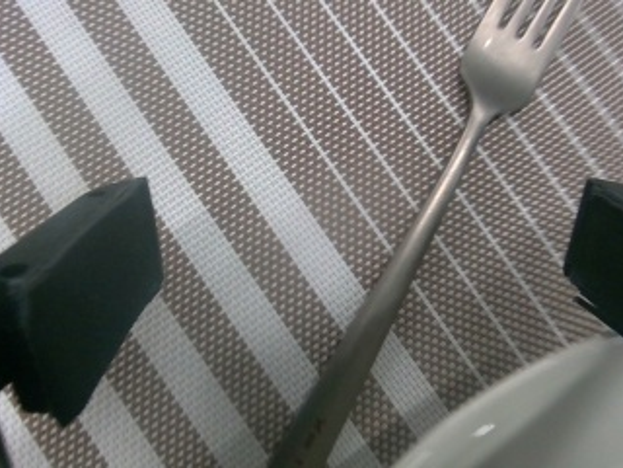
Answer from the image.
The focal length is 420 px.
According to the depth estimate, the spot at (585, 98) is 4.6 in from the camera.
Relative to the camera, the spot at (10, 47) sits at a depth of 4.6 in.
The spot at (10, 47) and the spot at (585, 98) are 6.3 in apart.
